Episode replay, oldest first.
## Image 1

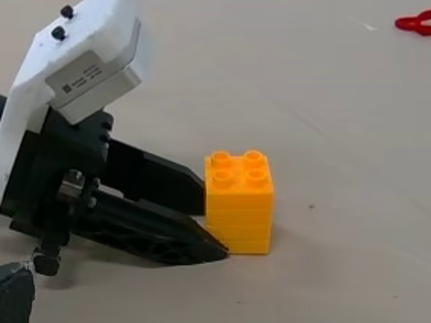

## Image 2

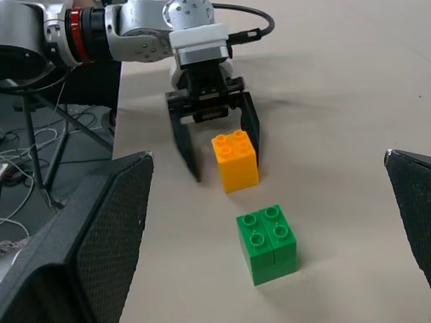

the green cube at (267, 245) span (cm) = 4.5
